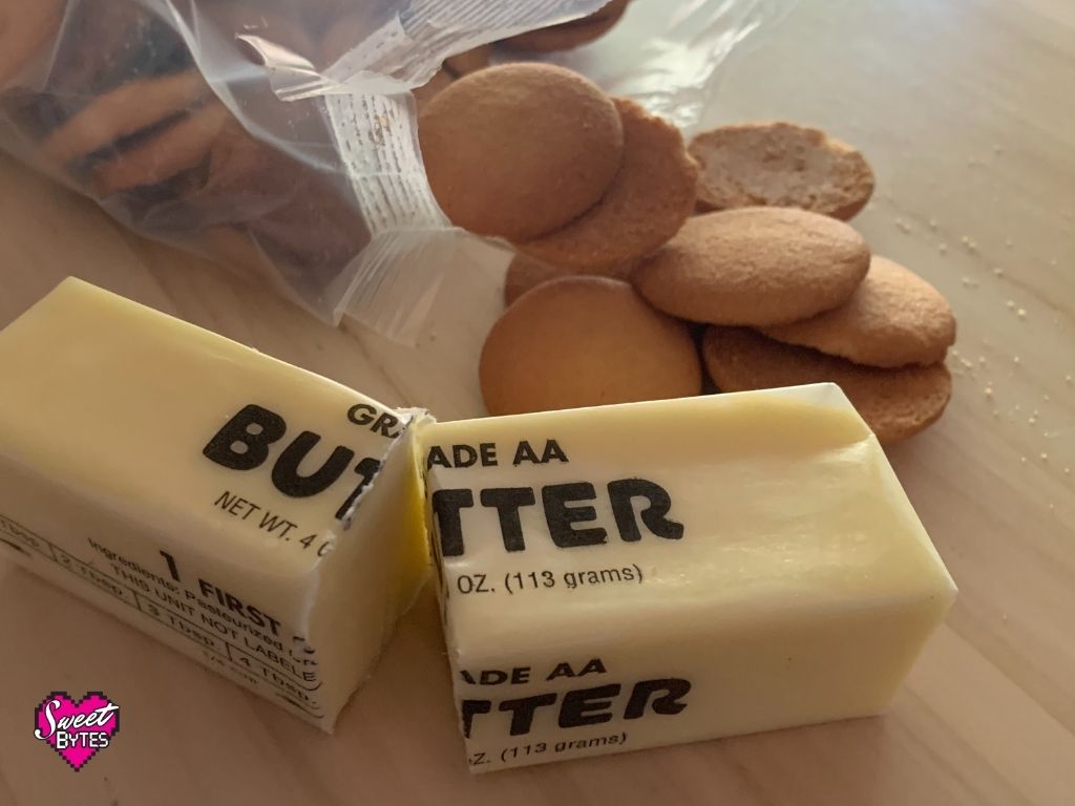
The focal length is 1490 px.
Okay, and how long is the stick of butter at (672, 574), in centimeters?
The object referred to as the stick of butter at (672, 574) is roughly 5.9 centimetres long.
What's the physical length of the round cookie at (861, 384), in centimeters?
The physical length of the round cookie at (861, 384) comes to roughly 3.7 centimetres.
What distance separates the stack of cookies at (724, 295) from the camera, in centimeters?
Seen from the camera, the stack of cookies at (724, 295) lies at a depth of 21.2 centimetres.
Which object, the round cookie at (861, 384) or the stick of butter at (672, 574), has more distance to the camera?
Of the round cookie at (861, 384) and the stick of butter at (672, 574), the more remote from the camera is the round cookie.
